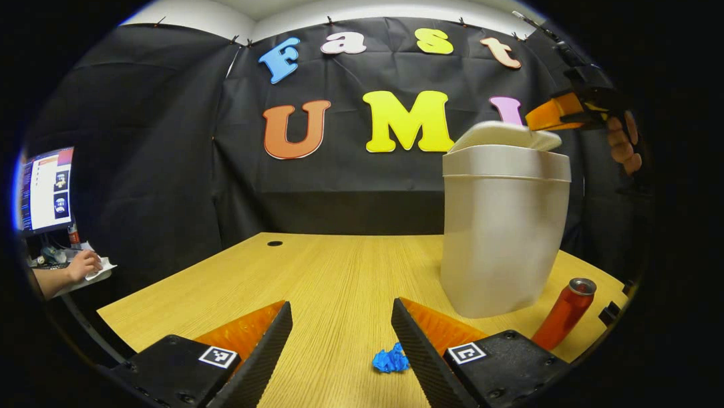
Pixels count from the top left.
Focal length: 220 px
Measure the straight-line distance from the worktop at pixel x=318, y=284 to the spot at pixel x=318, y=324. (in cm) They're about 12.8 centimeters apart.
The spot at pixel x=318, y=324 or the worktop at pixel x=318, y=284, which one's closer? The spot at pixel x=318, y=324 sits closer.
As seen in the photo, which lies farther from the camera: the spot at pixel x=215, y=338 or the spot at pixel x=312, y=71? Probably the spot at pixel x=312, y=71.
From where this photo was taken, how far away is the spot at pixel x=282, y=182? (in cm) 76.8 centimeters or so.
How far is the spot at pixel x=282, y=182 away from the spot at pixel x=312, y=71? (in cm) ~57.7 centimeters
